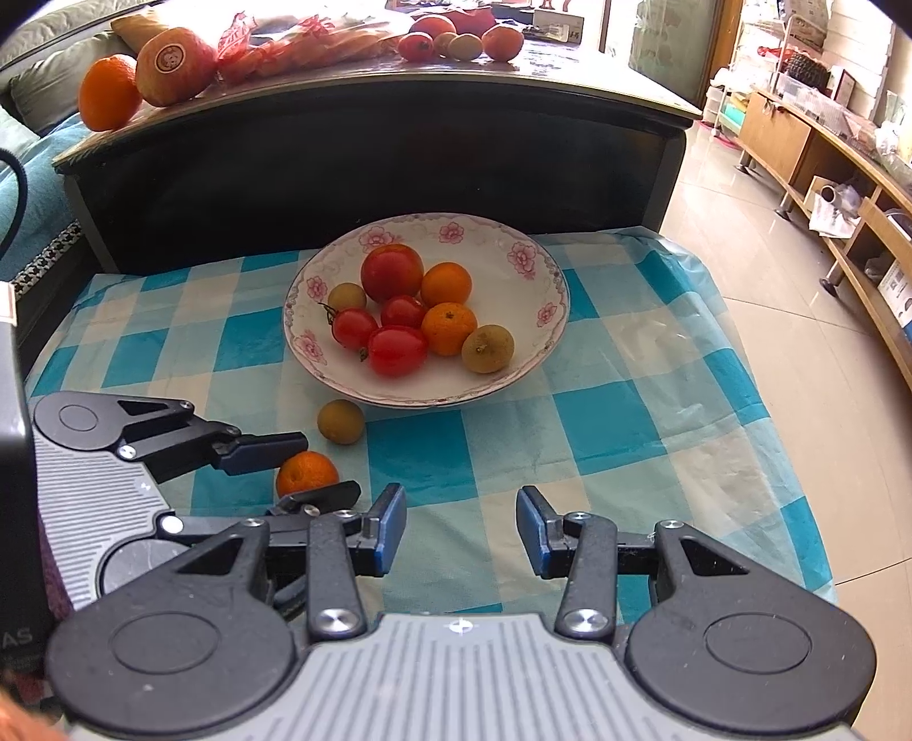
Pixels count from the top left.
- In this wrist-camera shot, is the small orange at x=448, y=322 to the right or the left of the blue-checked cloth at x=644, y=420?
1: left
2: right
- 1
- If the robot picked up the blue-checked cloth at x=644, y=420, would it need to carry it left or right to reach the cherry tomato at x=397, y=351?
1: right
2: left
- 2
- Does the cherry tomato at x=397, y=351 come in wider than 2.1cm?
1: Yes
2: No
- 1
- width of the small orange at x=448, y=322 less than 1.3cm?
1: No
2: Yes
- 1
